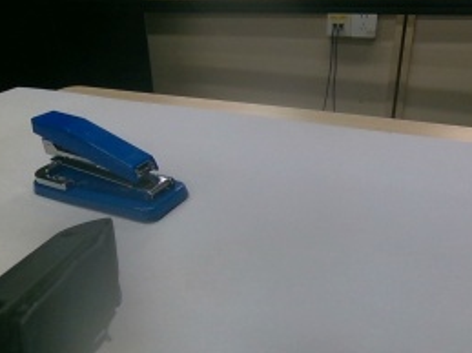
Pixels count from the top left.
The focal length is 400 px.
Range to the blue stapler in cm? No need to be exact. Digits only. -> 31
width of the blue stapler in cm? No need to be exact. Digits only. -> 6
